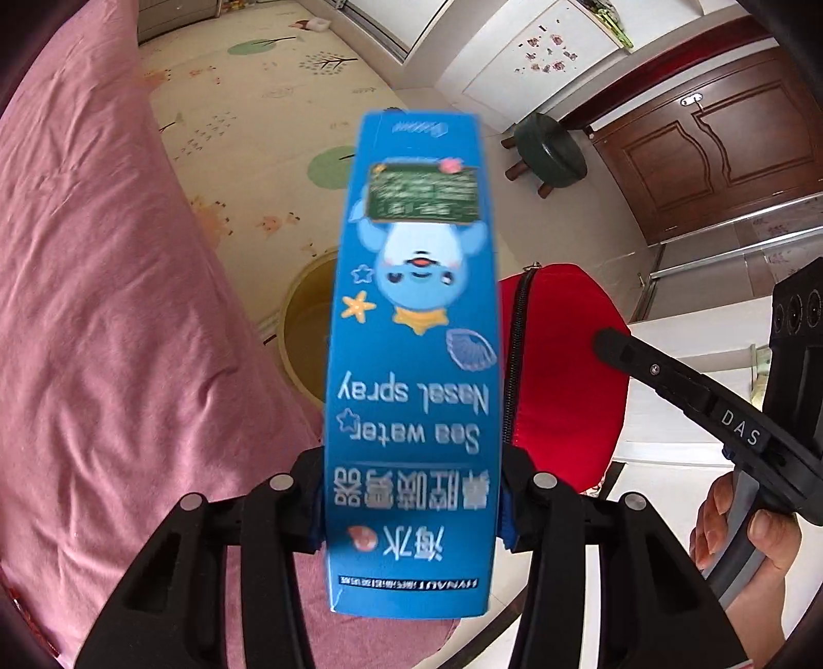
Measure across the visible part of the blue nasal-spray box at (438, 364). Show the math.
Actual size ≈ 4.1 cm
Opposite edges: (329, 363), (500, 366)
Size in the image = √((500 − 329)² + (366 − 363)²) = 171 px
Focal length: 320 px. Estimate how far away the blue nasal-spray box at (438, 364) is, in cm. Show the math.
Distance from the camera = focal length × actual size ÷ size in the image = 320 × 4.1 ÷ 171 = 7.7 cm
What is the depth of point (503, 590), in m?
0.876
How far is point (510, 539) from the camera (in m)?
0.063
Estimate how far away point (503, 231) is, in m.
1.049
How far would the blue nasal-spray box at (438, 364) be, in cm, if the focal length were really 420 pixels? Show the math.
Distance from the camera = focal length × actual size ÷ size in the image = 420 × 4.1 ÷ 171 = 10.1 cm
